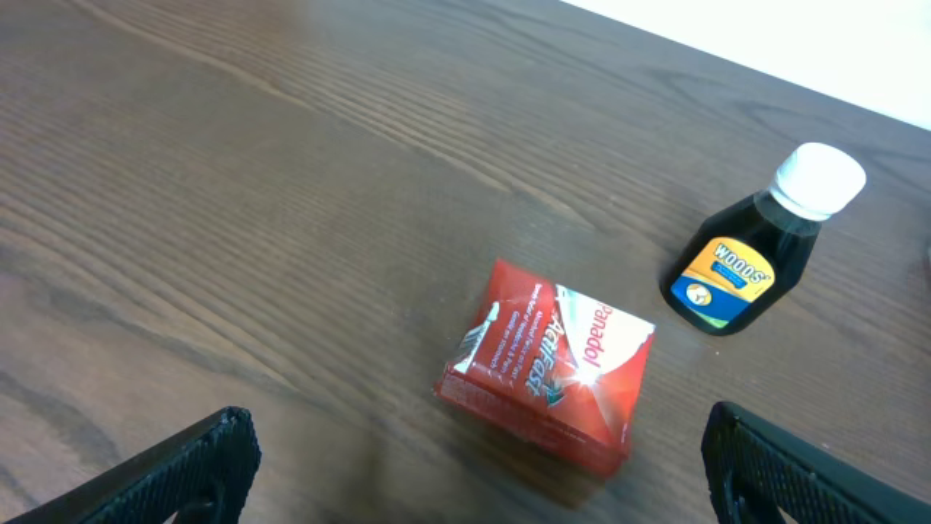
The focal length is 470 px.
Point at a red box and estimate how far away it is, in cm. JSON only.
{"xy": [544, 376], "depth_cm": 20.2}
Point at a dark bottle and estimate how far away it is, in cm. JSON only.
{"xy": [738, 267], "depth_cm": 23.4}
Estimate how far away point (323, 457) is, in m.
0.199
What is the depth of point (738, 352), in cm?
26.8
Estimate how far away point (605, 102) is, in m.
0.417
